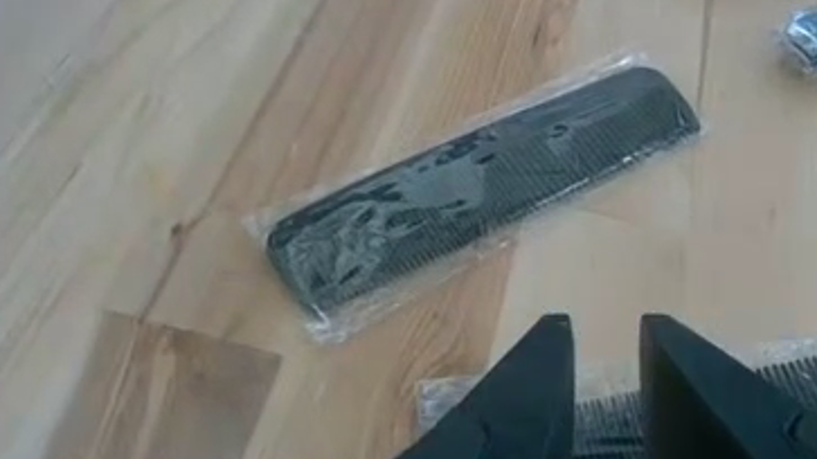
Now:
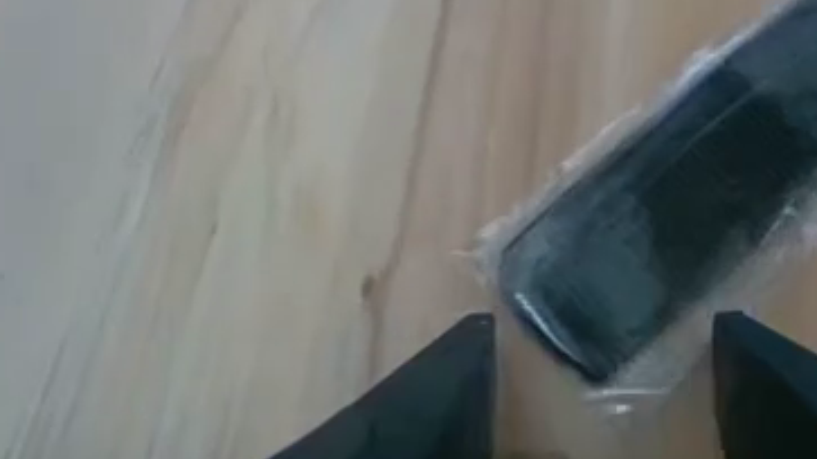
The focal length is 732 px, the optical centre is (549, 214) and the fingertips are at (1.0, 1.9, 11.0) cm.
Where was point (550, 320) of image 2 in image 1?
[294, 274]
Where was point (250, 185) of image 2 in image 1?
[111, 149]
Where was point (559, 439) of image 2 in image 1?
[279, 346]
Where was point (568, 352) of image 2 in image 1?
[301, 296]
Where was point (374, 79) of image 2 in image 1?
[223, 100]
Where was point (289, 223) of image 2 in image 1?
[132, 179]
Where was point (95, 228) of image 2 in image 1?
out of view
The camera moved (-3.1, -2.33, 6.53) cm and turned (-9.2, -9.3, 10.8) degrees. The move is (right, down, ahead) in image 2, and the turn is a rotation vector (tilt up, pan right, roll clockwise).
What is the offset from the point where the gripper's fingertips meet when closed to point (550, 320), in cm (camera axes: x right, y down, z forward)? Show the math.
Same point in image 1: (294, 274)
Lens distortion: small
Without the rotation = (294, 274) rotated by (9.2, 9.3, -10.8) degrees = (426, 190)
Shift in y = 190 - 320 = -130 px
Pixels from centre = 190 - 214 = -24 px
Depth = (focal length × move down - pixels from centre × move ahead) / shift = (732 × (-2.33) - (-24) × 6.53) / (-130) = (-1705.56 - (-156.72)) / (-130) = -1548.84 / (-130) = 11.9 cm
Right of the camera = (x - centre x) × depth / focal length = (550 - 549) × 11.9 / 732 = 0.0 cm
Down from the camera = (y - centre y) × depth / focal length = (320 - 214) × 11.9 / 732 = 1.7 cm
Offset = (right, down, depth) - fingertips = (0.0, 1.7, 11.9) - (1.0, 1.9, 11.0) = (-1.0, -0.2, 0.9) cm
If I closed now, would that point be between the fingertips? maybe
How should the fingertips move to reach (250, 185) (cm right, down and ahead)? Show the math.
Same point in image 1: (111, 149)
Lens distortion: small
Without the rotation = (111, 149) rotated by (9.2, 9.3, -10.8) degrees = (238, 107)
Shift in y = 107 - 185 = -78 px
Pixels from centre = 107 - 214 = -107 px
Depth = (focal length × move down - pixels from centre × move ahead) / shift = (732 × (-2.33) - (-107) × 6.53) / (-78) = (-1705.56 - (-698.71)) / (-78) = -1006.85 / (-78) = 12.9 cm
Right of the camera = (x - centre x) × depth / focal length = (250 - 549) × 12.9 / 732 = -5.3 cm
Down from the camera = (y - centre y) × depth / focal length = (185 - 214) × 12.9 / 732 = -0.5 cm
Offset = (right, down, depth) - fingertips = (-5.3, -0.5, 12.9) - (1.0, 1.9, 11.0) = (-6.3, -2.4, 1.9) cm
If I closed now, would that point be between the fingertips? no
